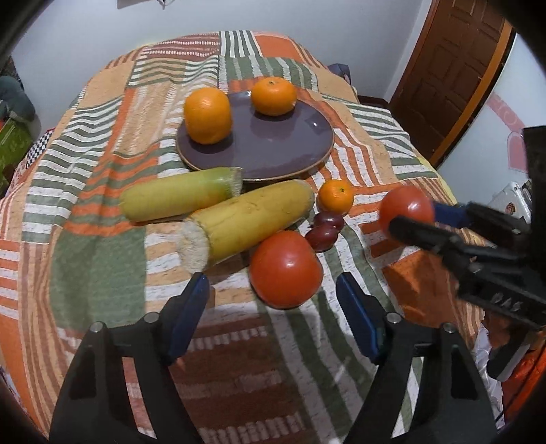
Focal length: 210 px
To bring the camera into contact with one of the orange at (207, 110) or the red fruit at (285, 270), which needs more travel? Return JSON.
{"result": "the orange"}
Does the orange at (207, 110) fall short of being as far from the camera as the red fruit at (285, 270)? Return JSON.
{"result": "no"}
